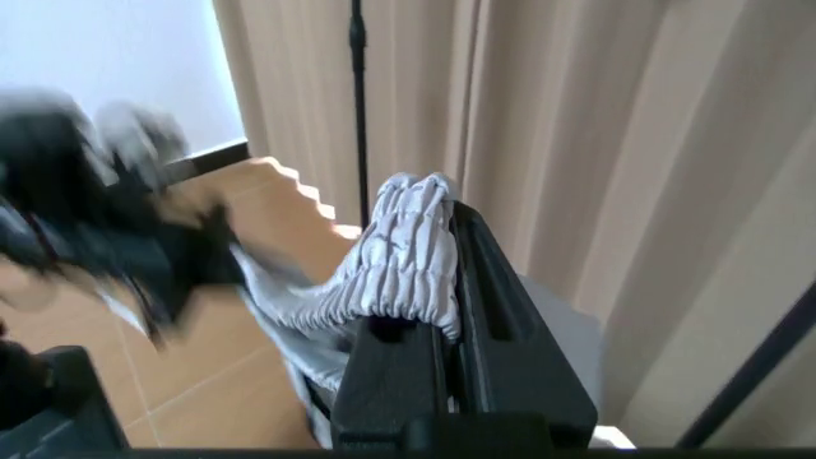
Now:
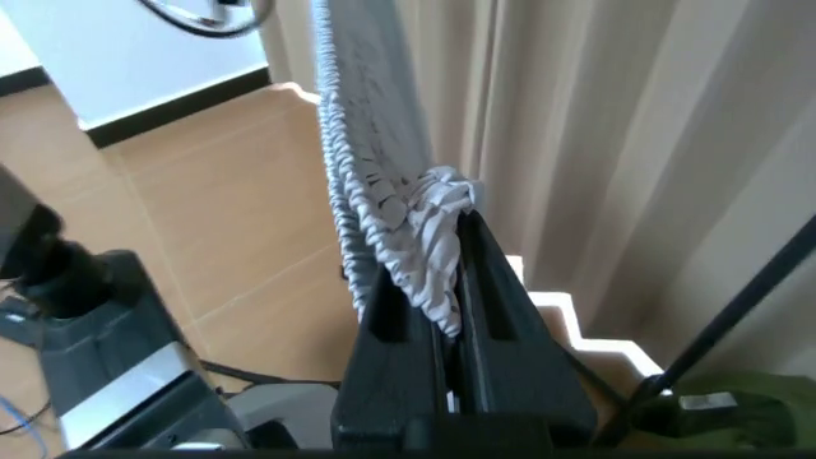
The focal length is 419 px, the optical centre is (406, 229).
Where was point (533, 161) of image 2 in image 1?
[508, 243]
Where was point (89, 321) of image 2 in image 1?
[18, 436]
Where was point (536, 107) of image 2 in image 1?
[509, 193]
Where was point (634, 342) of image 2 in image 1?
[618, 429]
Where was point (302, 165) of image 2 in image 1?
[277, 240]
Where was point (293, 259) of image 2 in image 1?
[263, 340]
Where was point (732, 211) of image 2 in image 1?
[704, 298]
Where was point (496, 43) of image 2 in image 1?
[469, 134]
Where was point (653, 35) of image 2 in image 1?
[616, 134]
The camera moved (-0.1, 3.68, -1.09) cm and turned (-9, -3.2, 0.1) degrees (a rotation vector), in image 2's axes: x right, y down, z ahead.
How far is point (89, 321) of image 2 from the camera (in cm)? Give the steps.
Same point in image 1: (18, 436)
Lens distortion: small
Corrected for the turn = (18, 436) rotated by (9, 3.2, -0.1) degrees = (81, 353)
Parallax in y = 353 - 321 = 32 px
Pixels from centre = 353 - 229 = 124 px
Depth = (focal length × move down - pixels from centre × move ahead) / parallax = (419 × 3.68 - 124 × (-1.09)) / 32 = (1541.92 - (-135.16)) / 32 = 1677.08 / 32 = 52.4 cm
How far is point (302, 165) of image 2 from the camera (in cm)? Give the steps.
Same point in image 1: (277, 240)
Lens distortion: small
Corrected for the turn = (277, 240) rotated by (9, 3.2, -0.1) degrees = (301, 174)
Parallax in y = 174 - 165 = 9 px, too small to triangulate
Depth by eye ≈ 151.1 cm
